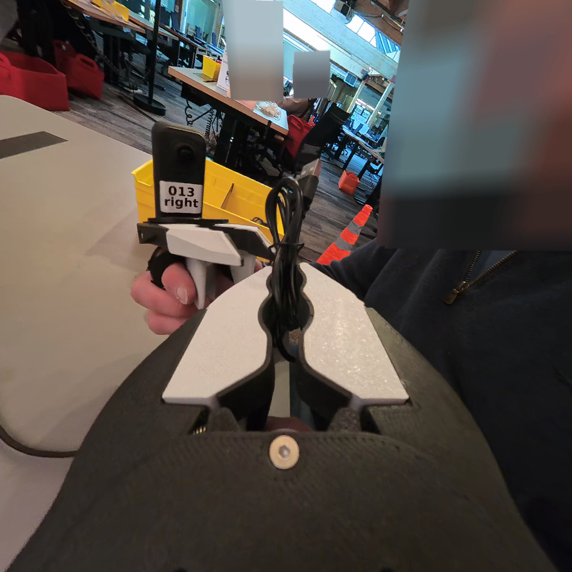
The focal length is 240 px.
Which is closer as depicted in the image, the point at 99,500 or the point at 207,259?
the point at 99,500

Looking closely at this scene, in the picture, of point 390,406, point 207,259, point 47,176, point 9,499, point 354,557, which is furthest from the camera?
point 47,176

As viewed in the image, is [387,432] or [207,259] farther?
[207,259]

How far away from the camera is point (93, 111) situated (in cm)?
234.6

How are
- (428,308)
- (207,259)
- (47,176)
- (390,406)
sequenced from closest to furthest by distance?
1. (390,406)
2. (207,259)
3. (428,308)
4. (47,176)

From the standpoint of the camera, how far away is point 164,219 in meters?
0.200

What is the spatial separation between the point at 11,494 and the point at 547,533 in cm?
40.8

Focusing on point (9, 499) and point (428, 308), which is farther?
point (428, 308)

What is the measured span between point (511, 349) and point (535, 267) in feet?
0.272

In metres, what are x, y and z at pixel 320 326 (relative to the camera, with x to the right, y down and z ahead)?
(0.012, 0.014, 0.085)

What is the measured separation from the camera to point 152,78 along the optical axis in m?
2.983

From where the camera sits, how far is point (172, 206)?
0.237 m

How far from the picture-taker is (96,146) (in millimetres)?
596

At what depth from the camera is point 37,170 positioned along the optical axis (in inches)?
17.70

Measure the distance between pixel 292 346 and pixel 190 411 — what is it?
1.043ft

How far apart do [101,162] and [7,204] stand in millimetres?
249

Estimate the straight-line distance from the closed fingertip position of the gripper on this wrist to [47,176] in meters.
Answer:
0.574

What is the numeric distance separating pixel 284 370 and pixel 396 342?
31.5 centimetres

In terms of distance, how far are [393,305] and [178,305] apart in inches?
11.37

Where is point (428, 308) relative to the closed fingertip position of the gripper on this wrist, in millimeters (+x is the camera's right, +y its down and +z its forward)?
(177, 38, 156)

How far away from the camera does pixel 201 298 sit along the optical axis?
17.0cm

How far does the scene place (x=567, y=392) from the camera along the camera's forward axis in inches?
7.09

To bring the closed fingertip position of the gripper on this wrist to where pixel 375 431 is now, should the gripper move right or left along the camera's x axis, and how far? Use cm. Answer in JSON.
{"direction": "right", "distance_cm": 2.1}

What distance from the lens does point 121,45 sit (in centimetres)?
311.5

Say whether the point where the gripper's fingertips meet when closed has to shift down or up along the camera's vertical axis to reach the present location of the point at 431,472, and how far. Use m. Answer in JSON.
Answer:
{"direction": "down", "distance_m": 0.046}

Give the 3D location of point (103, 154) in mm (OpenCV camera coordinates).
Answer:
(-443, -320, 583)

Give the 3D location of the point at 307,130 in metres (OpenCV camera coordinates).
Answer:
(0.203, -1.484, 2.292)
